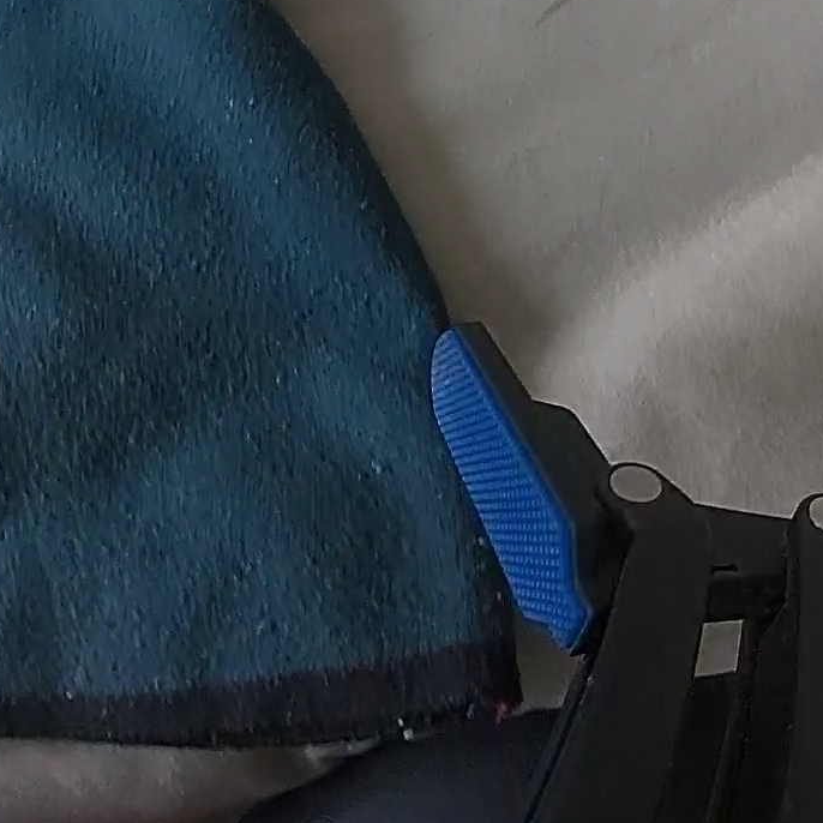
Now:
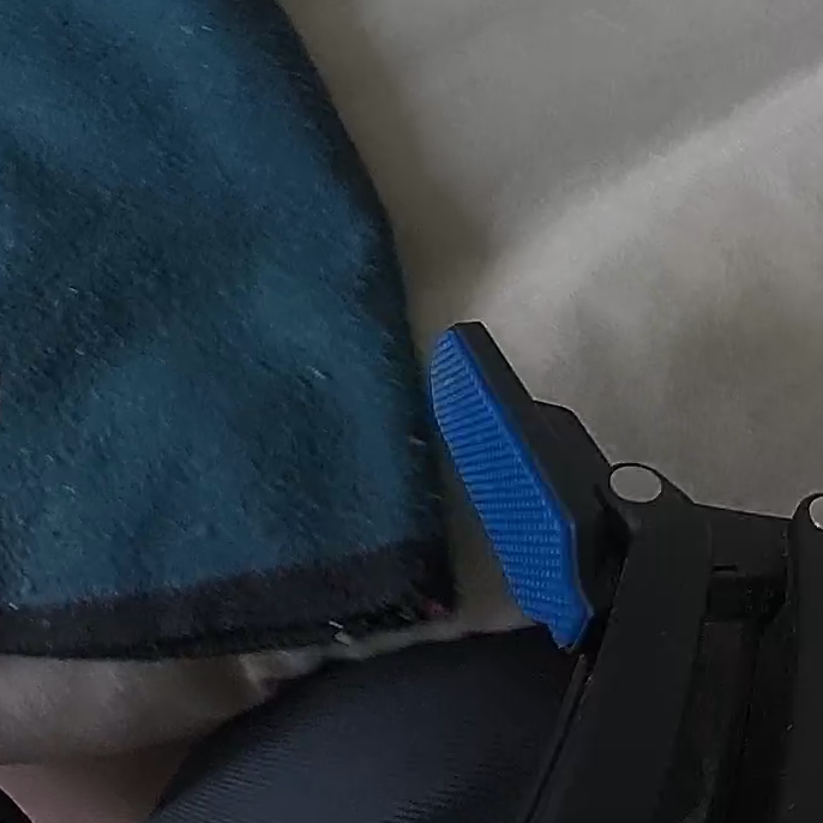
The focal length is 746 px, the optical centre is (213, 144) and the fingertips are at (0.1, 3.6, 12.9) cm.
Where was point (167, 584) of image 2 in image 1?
[227, 679]
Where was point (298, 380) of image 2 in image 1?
[356, 474]
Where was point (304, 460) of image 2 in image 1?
[363, 556]
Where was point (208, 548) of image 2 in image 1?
[266, 644]
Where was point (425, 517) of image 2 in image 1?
[489, 618]
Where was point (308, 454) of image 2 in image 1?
[368, 550]
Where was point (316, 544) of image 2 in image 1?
[378, 643]
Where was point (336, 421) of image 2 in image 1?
[396, 517]
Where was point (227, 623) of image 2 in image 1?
[290, 718]
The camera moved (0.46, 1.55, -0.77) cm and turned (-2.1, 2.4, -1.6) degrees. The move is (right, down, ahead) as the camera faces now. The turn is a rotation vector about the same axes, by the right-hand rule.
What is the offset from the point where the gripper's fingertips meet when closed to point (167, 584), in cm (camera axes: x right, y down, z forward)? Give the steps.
Same point in image 1: (227, 679)
Lens distortion: too large to triangulate
Depth by eye ≈ 15.7 cm
Right of the camera ≈ -1.1 cm
Down from the camera ≈ 10.6 cm
From the fingertips = (right, down, depth) - fingertips = (-1.1, 10.6, 15.7) - (0.1, 3.6, 12.9) = (-1.2, 7.0, 2.8) cm
Between the fingers? no
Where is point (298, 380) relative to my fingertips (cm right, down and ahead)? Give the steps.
Same point in image 1: (356, 474)
Lens distortion: too large to triangulate
Depth by eye ≈ 17.6 cm
Right of the camera ≈ 2.1 cm
Down from the camera ≈ 5.8 cm
From the fingertips = (right, down, depth) - fingertips = (2.1, 5.8, 17.6) - (0.1, 3.6, 12.9) = (2.0, 2.2, 4.7) cm
Between the fingers? no
